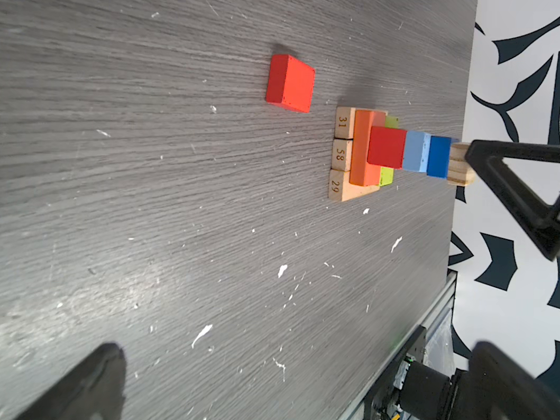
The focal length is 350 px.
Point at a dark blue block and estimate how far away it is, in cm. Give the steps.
Pixel: (439, 142)
Edge pixels: (436, 176), (442, 137)
Size in the image = sqrt((442 - 436)^2 + (176 - 137)^2) = 39 px
Real size ≈ 2.9 cm
Distance from the camera = focal length * real size / size in the image = 350 * 2.9 / 39 = 26.0 cm
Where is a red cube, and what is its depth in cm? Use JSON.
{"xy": [291, 75], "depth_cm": 22.5}
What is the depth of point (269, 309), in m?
0.26
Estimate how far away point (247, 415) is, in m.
0.26
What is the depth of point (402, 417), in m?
0.52
